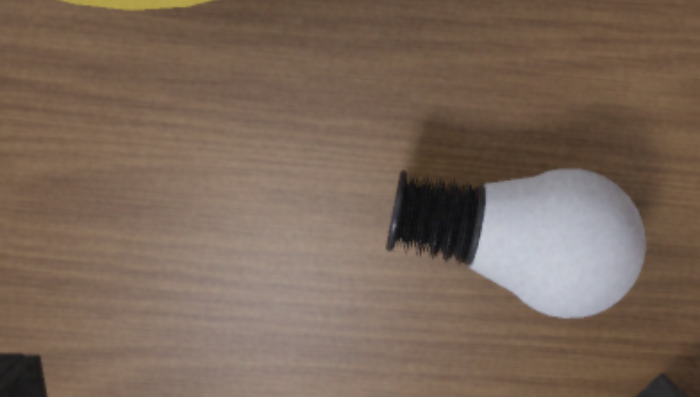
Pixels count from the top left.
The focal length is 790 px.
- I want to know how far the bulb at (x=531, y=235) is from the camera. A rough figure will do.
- 219 mm
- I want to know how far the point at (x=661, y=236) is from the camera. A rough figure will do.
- 256 mm
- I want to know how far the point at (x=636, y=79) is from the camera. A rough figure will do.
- 243 mm
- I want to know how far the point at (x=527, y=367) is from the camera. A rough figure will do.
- 274 mm
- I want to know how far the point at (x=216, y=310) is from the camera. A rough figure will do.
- 279 mm
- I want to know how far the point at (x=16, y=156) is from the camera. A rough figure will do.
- 271 mm
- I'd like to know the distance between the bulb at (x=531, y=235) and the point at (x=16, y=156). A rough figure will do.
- 166 mm
